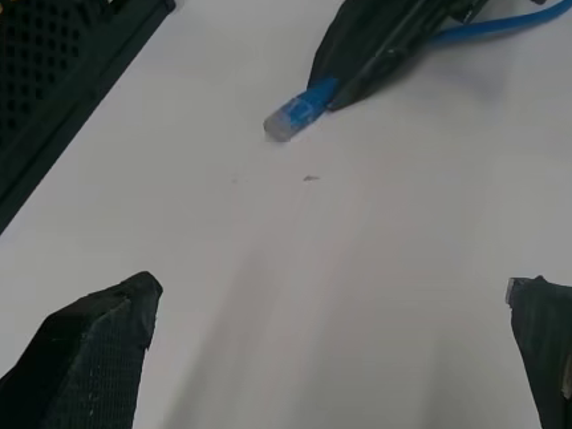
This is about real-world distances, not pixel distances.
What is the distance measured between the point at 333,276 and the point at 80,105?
153mm

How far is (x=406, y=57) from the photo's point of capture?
23.4 centimetres

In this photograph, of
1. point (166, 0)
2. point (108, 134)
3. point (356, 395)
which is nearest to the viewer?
point (356, 395)

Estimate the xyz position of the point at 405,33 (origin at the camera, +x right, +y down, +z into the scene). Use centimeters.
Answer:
(5.1, -7.7, 22.8)

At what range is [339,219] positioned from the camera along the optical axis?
20.3 centimetres

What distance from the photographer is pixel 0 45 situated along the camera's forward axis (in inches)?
8.23

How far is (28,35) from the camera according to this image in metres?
0.221

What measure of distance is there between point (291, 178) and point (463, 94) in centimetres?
9.1

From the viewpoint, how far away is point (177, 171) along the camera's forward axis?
232 mm

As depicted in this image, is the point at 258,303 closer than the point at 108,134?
Yes

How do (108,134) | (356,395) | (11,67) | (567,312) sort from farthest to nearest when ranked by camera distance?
(108,134) > (11,67) > (356,395) > (567,312)

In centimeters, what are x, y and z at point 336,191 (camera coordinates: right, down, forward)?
(2.0, -0.9, 21.1)

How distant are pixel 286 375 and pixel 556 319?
10.0 centimetres

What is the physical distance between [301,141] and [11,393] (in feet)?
0.597

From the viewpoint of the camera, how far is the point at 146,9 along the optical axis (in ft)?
0.966

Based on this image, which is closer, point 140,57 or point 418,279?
point 418,279

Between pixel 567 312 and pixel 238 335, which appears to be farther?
pixel 238 335

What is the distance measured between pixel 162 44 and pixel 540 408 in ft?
0.886

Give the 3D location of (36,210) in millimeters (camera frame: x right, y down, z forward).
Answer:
(-108, -2, 227)

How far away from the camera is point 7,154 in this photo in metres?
0.217

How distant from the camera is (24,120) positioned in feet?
0.733

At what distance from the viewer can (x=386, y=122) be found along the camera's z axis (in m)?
0.233

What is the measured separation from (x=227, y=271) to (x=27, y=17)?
136 millimetres
